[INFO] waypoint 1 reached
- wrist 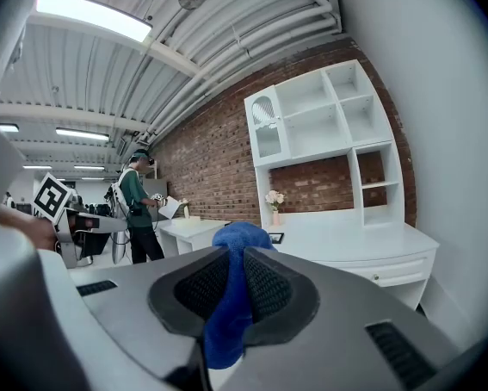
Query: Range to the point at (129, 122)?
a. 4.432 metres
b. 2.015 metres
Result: b
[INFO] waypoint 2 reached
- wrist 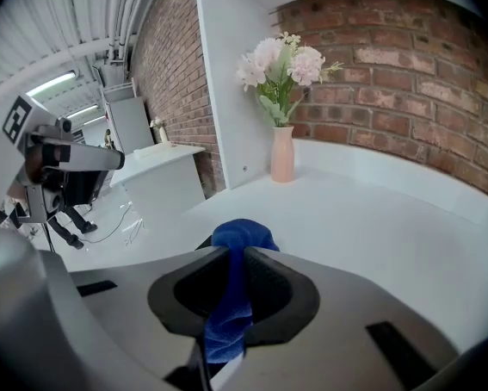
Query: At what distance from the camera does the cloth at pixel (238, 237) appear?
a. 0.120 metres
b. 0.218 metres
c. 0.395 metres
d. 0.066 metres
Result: a
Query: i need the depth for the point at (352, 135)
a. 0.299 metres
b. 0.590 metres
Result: a
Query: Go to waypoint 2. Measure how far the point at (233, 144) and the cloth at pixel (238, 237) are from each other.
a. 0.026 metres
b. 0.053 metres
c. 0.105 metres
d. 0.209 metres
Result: d
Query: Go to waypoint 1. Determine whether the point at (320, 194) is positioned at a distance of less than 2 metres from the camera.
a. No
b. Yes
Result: b
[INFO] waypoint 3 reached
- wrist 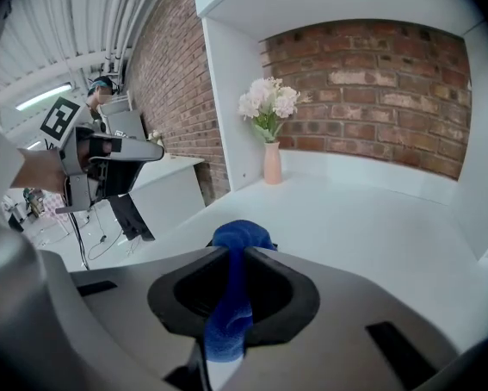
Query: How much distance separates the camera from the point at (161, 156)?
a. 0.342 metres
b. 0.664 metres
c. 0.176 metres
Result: c
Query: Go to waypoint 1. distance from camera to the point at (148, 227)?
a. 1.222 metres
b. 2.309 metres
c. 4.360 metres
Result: a
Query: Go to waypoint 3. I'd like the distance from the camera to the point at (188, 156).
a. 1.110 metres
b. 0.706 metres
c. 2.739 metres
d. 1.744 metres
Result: a
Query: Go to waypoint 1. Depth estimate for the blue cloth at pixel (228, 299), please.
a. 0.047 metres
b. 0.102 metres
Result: b
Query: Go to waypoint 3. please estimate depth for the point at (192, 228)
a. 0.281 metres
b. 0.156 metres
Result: a
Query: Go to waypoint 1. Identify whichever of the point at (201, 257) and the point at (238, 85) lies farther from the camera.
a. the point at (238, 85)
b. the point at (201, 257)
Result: a
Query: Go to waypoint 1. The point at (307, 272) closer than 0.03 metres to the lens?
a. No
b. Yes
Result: a
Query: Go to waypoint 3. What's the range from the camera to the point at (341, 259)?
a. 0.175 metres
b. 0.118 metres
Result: a
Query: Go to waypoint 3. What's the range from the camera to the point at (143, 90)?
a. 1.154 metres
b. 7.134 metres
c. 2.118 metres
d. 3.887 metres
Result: a
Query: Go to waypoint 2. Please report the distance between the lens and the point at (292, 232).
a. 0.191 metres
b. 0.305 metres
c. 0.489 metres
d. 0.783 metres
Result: a
